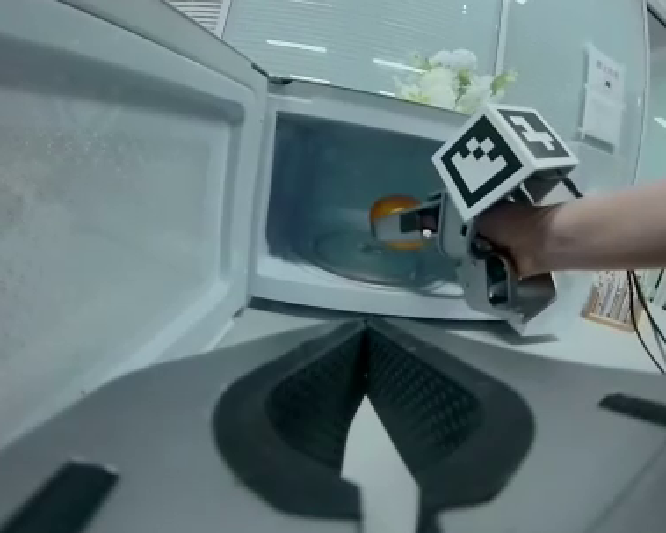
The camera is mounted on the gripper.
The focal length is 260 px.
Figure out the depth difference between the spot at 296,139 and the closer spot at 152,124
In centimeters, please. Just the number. 32.1
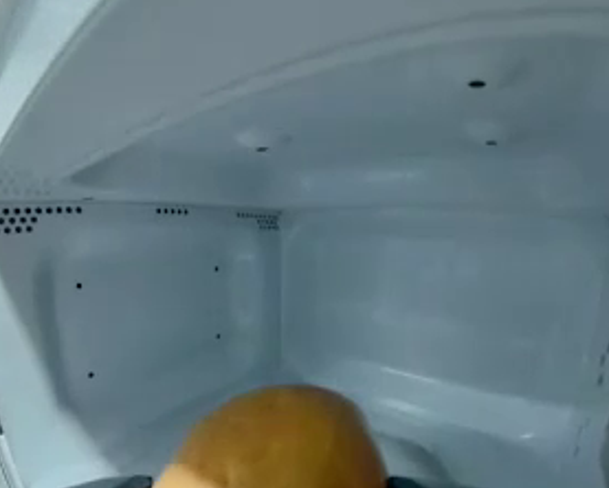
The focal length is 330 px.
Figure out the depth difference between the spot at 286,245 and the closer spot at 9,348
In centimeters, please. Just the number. 20.1
